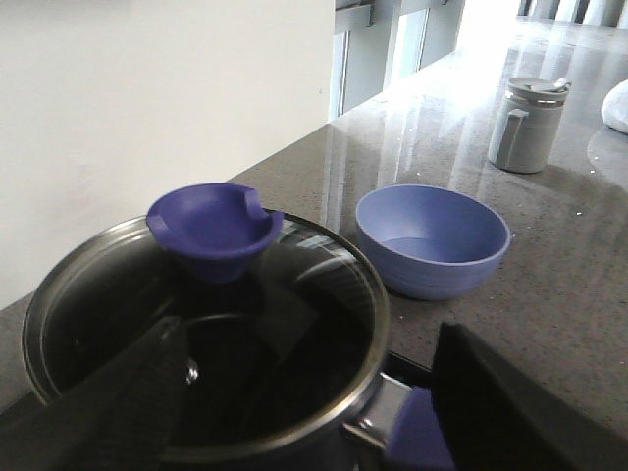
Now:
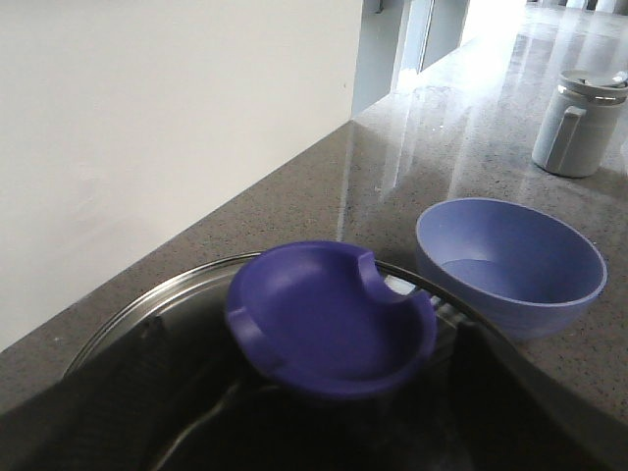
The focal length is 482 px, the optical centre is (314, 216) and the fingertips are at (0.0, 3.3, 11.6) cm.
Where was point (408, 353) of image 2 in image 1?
[259, 239]
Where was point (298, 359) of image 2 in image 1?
[186, 239]
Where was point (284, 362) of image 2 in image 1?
[176, 240]
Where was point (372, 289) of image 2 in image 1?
[251, 212]
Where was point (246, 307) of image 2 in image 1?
[161, 215]
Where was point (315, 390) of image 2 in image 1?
[189, 249]
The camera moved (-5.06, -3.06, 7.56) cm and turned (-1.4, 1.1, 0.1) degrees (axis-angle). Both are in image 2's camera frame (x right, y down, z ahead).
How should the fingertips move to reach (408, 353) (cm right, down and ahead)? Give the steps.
Same point in image 1: (259, 239)
Lens distortion: small
With the camera's turn undone = (259, 239) rotated by (1.4, -1.1, -0.1) degrees = (250, 227)
Disparity in x = 250 − 408 = -158 px
Pixels from centre = 250 − 314 = -64 px
Depth = (focal length × move right − pixels from centre × move ahead) ÷ disparity = (482 × (-5.06) − (-64) × 7.56) ÷ (-158) = (-2438.92 − (-483.84)) ÷ (-158) = -1955.08 ÷ (-158) = 12.4 cm
Right of the camera = (x − centre x) × depth ÷ focal length = (408 − 314) × 12.4 ÷ 482 = 2.4 cm
Down from the camera = (y − centre y) × depth ÷ focal length = (353 − 216) × 12.4 ÷ 482 = 3.5 cm
From the fingertips = (right, down, depth) − fingertips = (2.4, 3.5, 12.4) − (0.0, 3.3, 11.6) = (2.4, 0.2, 0.8) cm
Would the fingertips close on that exact spot? maybe
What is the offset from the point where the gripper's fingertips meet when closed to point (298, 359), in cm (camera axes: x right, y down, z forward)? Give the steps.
Same point in image 1: (186, 239)
Lens distortion: small
With the camera's turn undone = (186, 239) rotated by (1.4, -1.1, -0.1) degrees = (176, 228)
Disparity in y = 228 − 359 = -131 px
Pixels from centre = 228 − 216 = 12 px
Depth = (focal length × move down − pixels from centre × move ahead) ÷ disparity = (482 × (-3.06) − 12 × 7.56) ÷ (-131) = (-1474.92 − 90.72) ÷ (-131) = -1565.64 ÷ (-131) = 12.0 cm
Right of the camera = (x − centre x) × depth ÷ focal length = (298 − 314) × 12.0 ÷ 482 = -0.4 cm
Down from the camera = (y − centre y) × depth ÷ focal length = (359 − 216) × 12.0 ÷ 482 = 3.6 cm
From the fingertips = (right, down, depth) − fingertips = (-0.4, 3.6, 12.0) − (0.0, 3.3, 11.6) = (-0.4, 0.3, 0.4) cm
Would the fingertips close on that exact spot? yes
